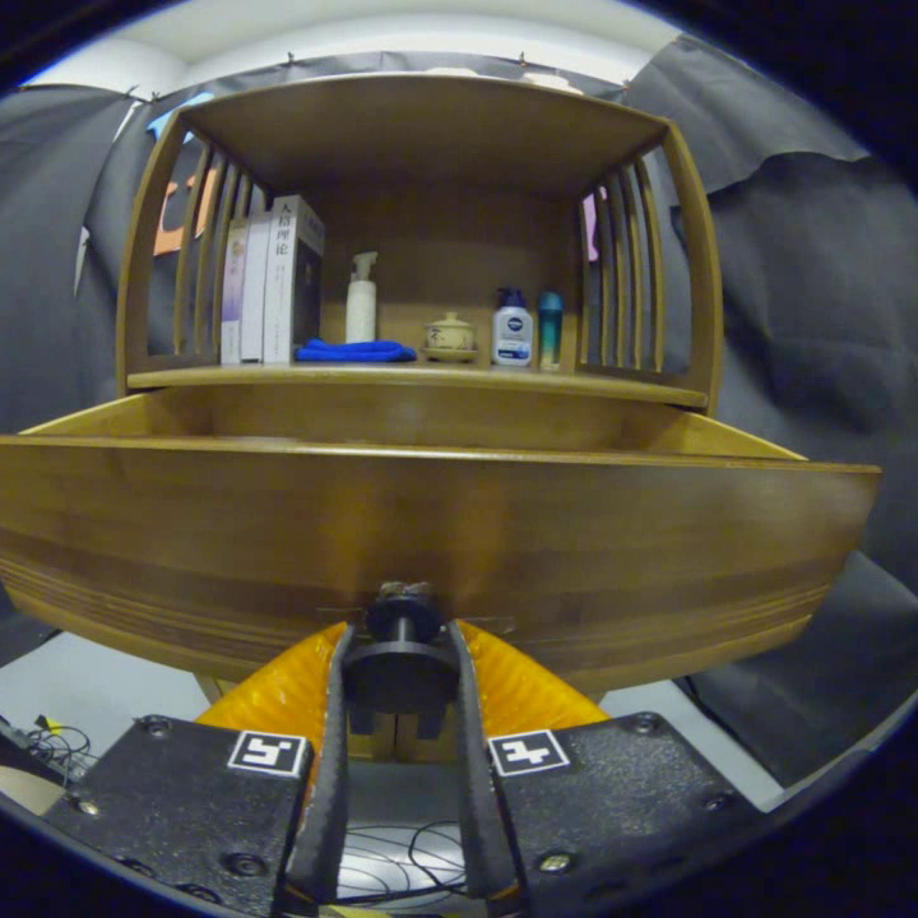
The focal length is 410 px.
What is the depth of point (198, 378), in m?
0.303
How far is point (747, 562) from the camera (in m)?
0.138
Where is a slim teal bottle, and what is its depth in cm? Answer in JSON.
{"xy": [550, 330], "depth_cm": 59.5}
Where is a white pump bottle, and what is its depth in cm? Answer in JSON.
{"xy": [361, 297], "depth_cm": 56.5}
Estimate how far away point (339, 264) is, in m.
0.586
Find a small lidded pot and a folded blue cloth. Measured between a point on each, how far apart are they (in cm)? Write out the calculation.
Small lidded pot: at (451, 337), depth ≈ 54.8 cm
Folded blue cloth: at (353, 349), depth ≈ 49.9 cm
Gap in the image plane ≈ 13.6 cm
Depth gap = 54.8 − 49.9 = 4.9 cm
Distance = √(gap in the image plane² + depth gap²) = √(13.6² + 4.9²) = 14.5 cm
